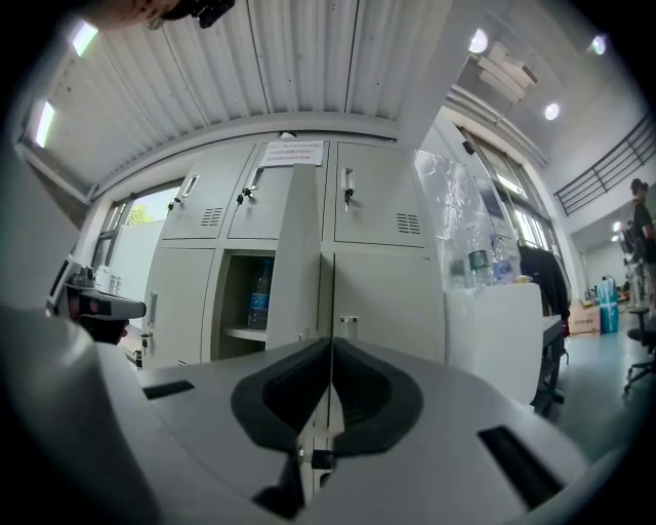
- Estimate how far from the lens the point at (x=340, y=336) is. Answer in cm.
- 31.6 centimetres
- Would you say the point at (x=369, y=214) sits under 90 centimetres away from the camera? Write 1 for yes and 0 for no.
- 1
- what is distance of the point at (x=224, y=348) to the camera
Answer in cm.
- 33.5 centimetres
- Where along the depth axis is the point at (x=191, y=281), counting from the camera in cm?
- 33.5 centimetres
- Check which of the point at (x=325, y=319) and the point at (x=347, y=126) is farther from the camera.
- the point at (x=347, y=126)
- Range to the point at (x=388, y=274) in cm?
- 36.0 centimetres
